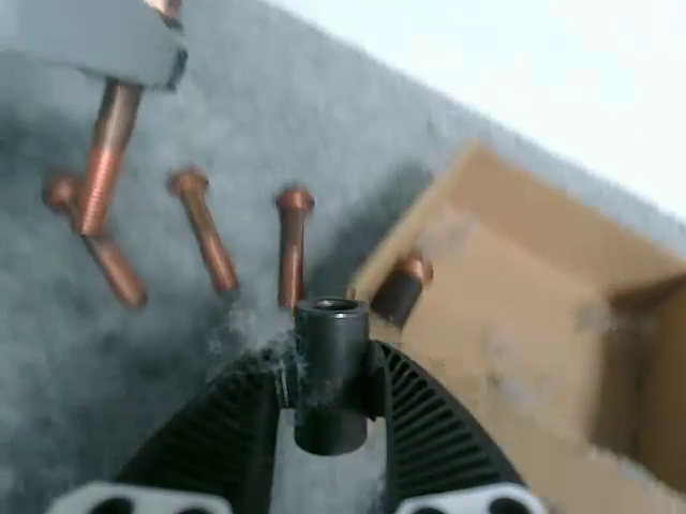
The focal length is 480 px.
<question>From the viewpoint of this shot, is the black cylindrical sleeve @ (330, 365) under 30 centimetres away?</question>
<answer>Yes</answer>
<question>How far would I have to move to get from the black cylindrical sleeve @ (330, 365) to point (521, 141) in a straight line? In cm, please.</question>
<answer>39.1 centimetres</answer>
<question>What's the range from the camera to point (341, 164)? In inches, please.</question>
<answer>12.8 inches</answer>
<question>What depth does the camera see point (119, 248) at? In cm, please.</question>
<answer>21.9 centimetres</answer>
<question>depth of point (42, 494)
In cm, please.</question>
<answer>14.7 centimetres</answer>
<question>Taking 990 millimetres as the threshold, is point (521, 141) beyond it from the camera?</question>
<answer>No</answer>
